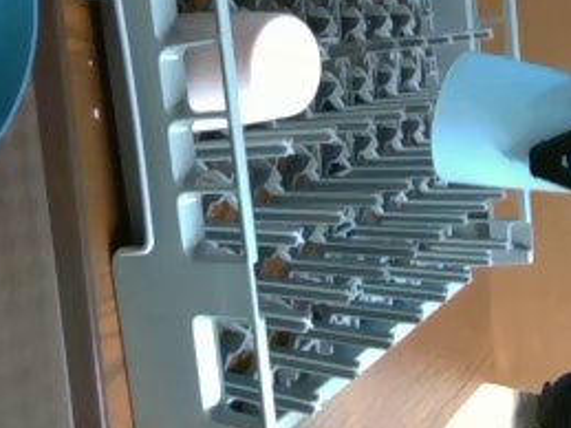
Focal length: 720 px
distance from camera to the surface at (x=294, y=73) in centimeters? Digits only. 40.0
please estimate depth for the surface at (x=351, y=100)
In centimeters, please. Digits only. 63.7
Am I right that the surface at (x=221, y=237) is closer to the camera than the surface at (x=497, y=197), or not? yes
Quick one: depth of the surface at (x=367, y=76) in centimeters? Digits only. 64.7
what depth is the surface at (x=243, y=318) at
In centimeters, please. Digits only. 38.8
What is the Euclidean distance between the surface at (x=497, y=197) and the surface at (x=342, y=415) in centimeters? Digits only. 28.4
